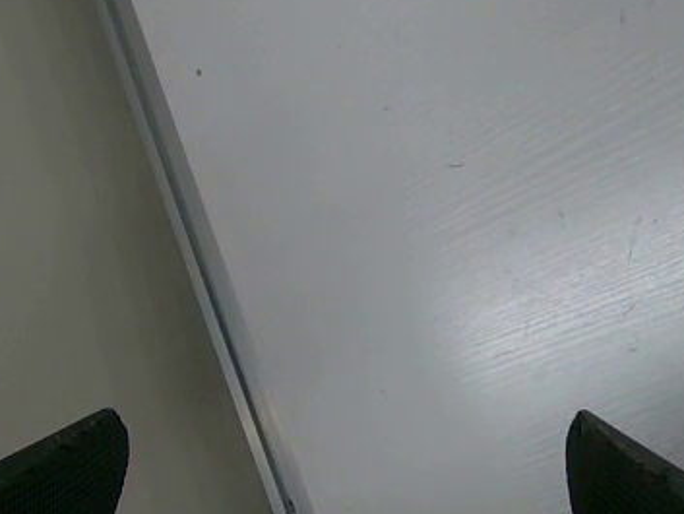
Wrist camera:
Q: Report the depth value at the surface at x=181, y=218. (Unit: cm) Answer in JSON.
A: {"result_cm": 57.3}
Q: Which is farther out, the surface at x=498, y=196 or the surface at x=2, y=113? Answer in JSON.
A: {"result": "surface at x=2, y=113"}
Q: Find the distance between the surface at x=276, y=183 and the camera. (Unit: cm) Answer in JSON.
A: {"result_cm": 50.9}
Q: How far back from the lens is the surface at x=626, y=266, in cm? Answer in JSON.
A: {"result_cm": 39.3}
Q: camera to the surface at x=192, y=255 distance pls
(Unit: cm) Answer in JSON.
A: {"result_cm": 56.8}
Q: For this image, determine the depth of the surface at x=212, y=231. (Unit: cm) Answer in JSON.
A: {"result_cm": 55.4}
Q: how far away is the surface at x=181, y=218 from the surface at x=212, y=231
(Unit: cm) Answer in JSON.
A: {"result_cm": 3.4}
